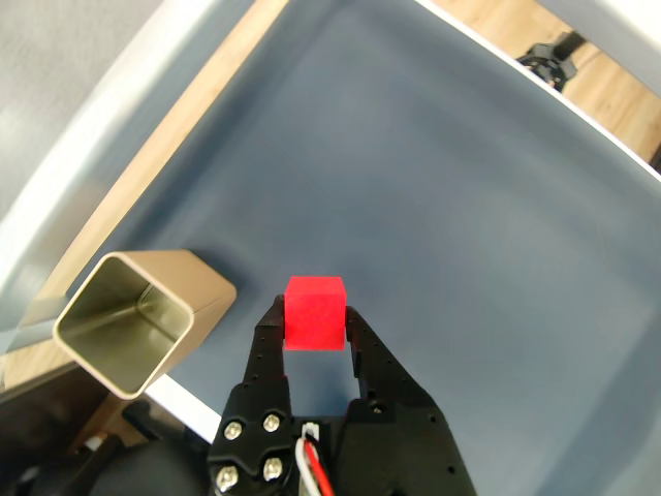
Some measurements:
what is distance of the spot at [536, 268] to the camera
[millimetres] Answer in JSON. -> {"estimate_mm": 225}
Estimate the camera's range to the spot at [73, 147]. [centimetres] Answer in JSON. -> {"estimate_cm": 14}
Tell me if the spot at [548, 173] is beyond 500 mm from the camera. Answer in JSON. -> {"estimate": false}
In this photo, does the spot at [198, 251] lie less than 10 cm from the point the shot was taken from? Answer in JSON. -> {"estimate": false}
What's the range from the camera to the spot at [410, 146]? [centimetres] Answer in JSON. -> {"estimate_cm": 23}
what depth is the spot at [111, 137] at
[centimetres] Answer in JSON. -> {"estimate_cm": 14}
